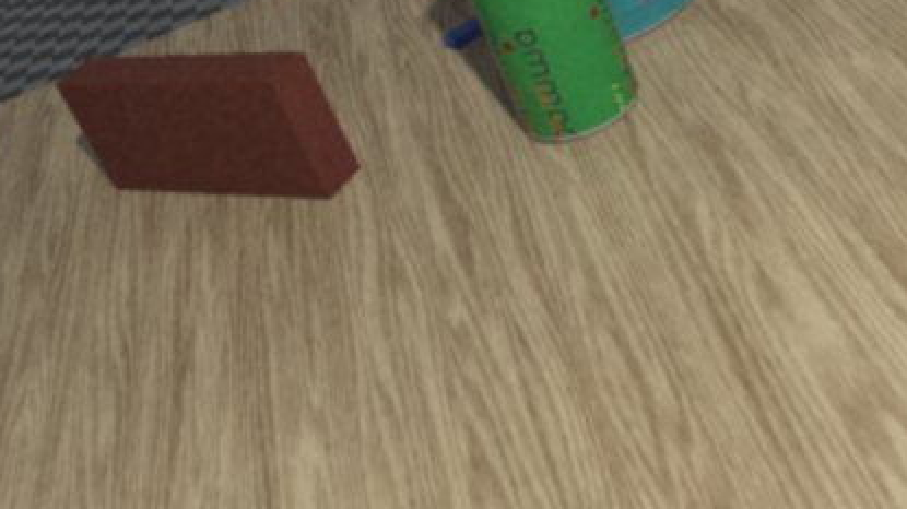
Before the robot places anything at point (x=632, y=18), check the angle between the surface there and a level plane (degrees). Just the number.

90

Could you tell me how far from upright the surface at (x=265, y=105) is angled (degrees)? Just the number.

0

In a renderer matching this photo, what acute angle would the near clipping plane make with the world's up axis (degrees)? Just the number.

30

